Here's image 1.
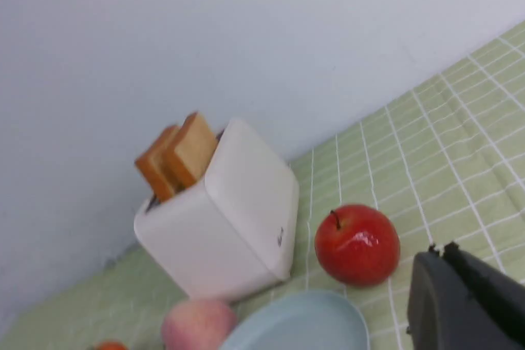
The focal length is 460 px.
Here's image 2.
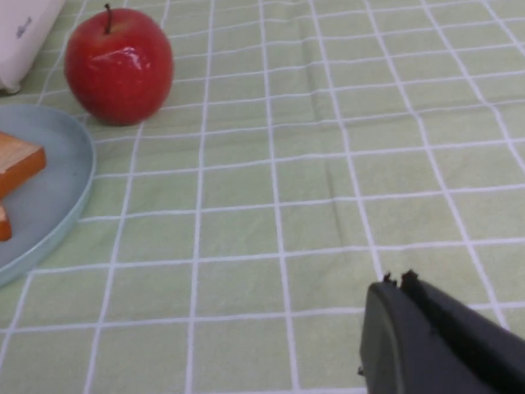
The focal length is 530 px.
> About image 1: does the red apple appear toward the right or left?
Right.
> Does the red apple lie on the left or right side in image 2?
Left.
